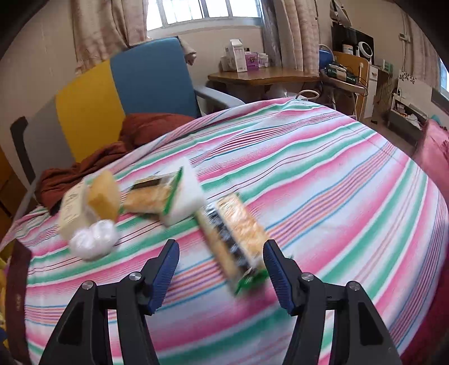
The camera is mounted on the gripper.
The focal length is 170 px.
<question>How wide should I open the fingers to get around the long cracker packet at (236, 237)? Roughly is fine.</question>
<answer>around 0.05m</answer>
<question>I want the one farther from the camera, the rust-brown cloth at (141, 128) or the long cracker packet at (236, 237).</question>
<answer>the rust-brown cloth</answer>
